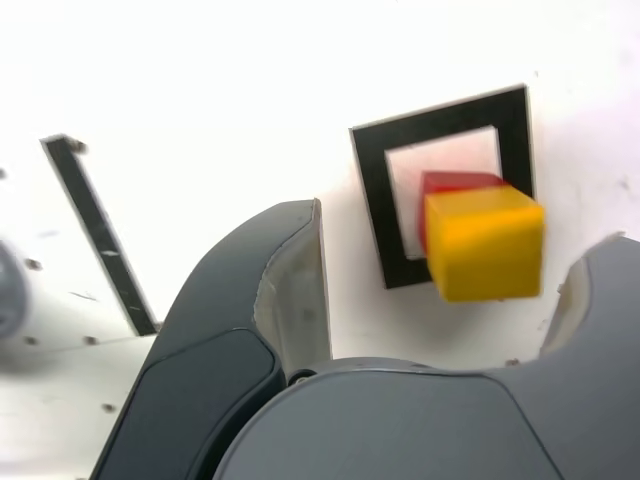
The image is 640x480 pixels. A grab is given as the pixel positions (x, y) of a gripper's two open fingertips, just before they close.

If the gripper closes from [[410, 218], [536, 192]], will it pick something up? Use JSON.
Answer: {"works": true}

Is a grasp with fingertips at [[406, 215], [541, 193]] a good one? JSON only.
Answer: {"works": true}

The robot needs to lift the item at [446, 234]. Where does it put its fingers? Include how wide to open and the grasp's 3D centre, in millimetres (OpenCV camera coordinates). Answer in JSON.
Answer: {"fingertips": [[470, 307], [481, 147]], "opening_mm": 79, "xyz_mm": [74, -3, 182]}

